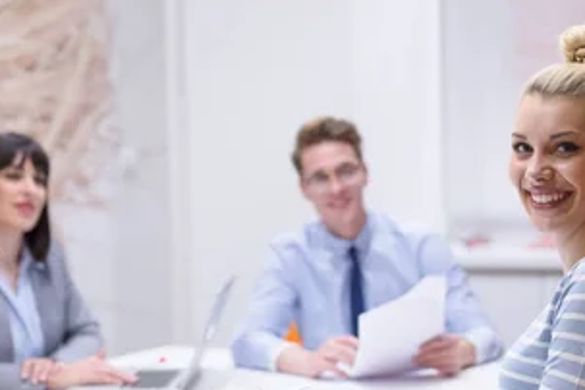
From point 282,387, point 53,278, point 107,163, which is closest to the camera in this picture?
point 282,387

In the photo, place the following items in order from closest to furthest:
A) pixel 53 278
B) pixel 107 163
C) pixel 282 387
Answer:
pixel 282 387 → pixel 53 278 → pixel 107 163

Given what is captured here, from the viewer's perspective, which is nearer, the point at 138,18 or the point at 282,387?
the point at 282,387

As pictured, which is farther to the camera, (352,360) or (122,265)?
(122,265)

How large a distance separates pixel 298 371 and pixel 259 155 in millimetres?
2321

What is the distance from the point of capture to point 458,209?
4681mm

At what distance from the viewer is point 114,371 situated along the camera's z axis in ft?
9.40

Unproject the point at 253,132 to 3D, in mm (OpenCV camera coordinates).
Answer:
(-157, -257, 5196)

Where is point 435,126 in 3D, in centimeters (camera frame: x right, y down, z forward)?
(54, -26, 477)

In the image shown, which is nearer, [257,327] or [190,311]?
[257,327]

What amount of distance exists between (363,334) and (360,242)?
26.4 inches

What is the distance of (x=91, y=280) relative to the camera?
498 cm

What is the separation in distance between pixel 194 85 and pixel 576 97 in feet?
11.8

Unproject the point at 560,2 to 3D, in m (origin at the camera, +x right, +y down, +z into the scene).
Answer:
(0.96, -0.69, 4.46)

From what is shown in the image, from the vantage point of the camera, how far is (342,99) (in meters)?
4.97

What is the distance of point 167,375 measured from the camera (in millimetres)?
2928

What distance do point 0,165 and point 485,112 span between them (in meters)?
2.00

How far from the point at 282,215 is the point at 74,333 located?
1867mm

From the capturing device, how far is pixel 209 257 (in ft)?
17.5

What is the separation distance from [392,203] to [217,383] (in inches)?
81.1

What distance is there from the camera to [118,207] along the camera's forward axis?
16.8 feet

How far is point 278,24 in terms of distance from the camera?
5113mm

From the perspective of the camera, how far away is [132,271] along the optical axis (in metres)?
5.19
